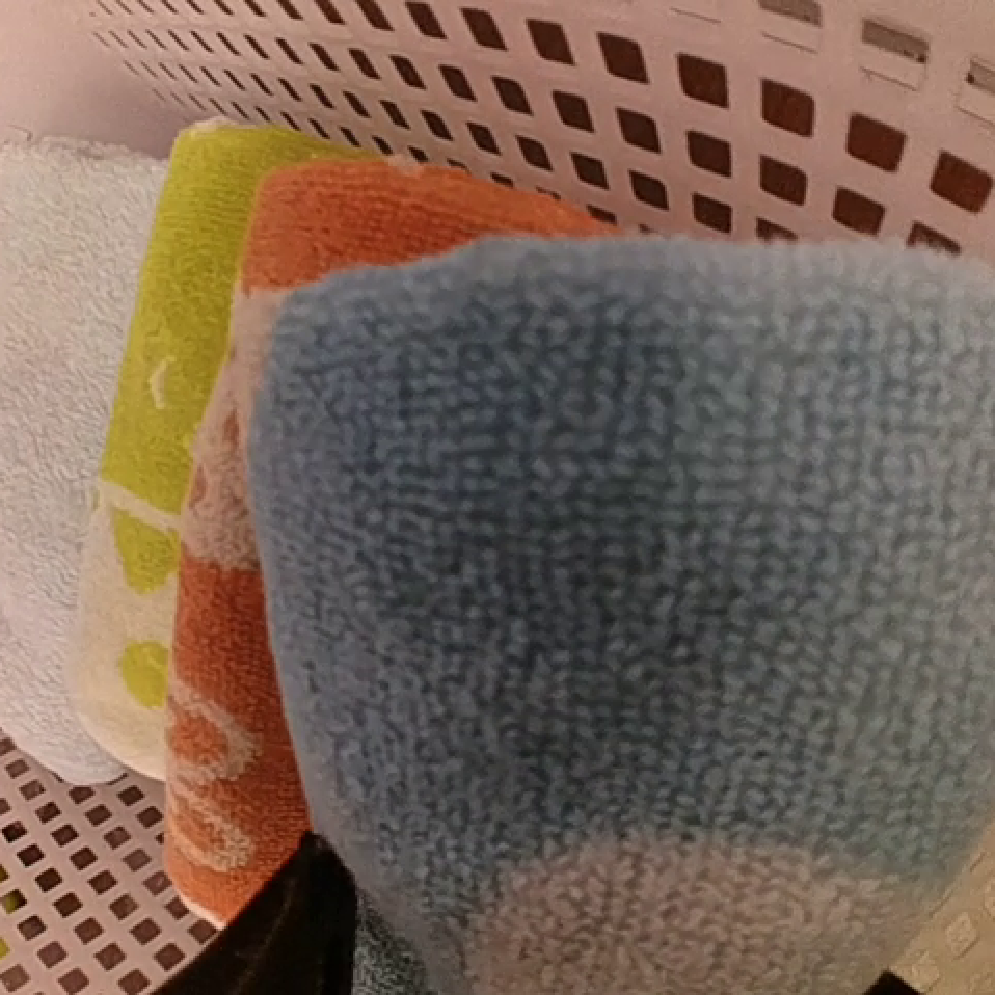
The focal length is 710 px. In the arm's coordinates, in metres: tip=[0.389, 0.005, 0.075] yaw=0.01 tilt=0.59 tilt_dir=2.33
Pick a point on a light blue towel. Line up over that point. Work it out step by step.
Light blue towel: pixel (682, 555)
Spot straight below the gripper: (526, 871)
Offset right in the image ≈ 0.026 m
Offset up in the image ≈ 0.049 m
Image right, in the arm's axes = (cos(yaw), sin(yaw)) = (cos(0.01), sin(0.01)) = (1.000, 0.010)
Image up, in the arm's axes = (-sin(yaw), cos(yaw)) = (-0.010, 1.000)
Move = offset right · image right + offset up · image up = 0.026 · (1.000, 0.010) + 0.049 · (-0.010, 1.000) = (0.026, 0.049) m
New position = tip + move = (0.389, 0.005) + (0.026, 0.049) = (0.415, 0.054) m
Distance to move = √(0.026² + 0.049²) = 0.055 m
Lined up before the move (within 0.02 m)? 0.055 ≥ 0.02, so no
